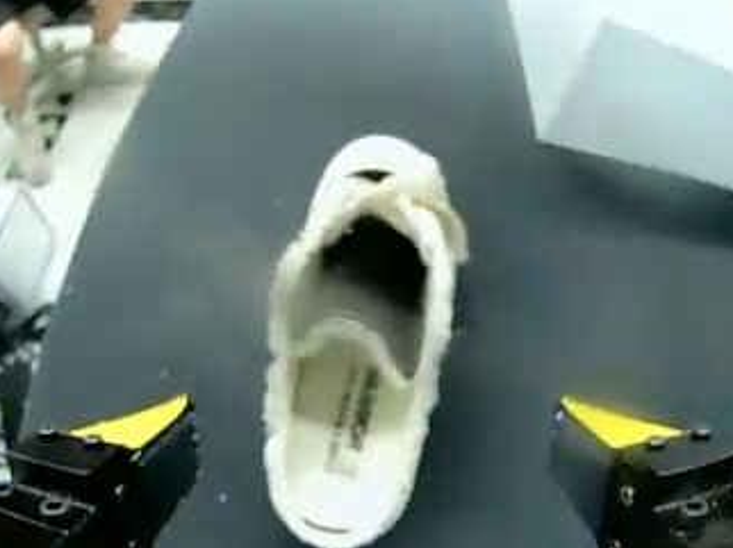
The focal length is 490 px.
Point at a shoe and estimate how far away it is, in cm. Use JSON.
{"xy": [363, 339], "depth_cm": 22.7}
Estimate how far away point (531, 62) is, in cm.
45.4
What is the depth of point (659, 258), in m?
0.370
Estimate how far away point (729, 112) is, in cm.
34.6
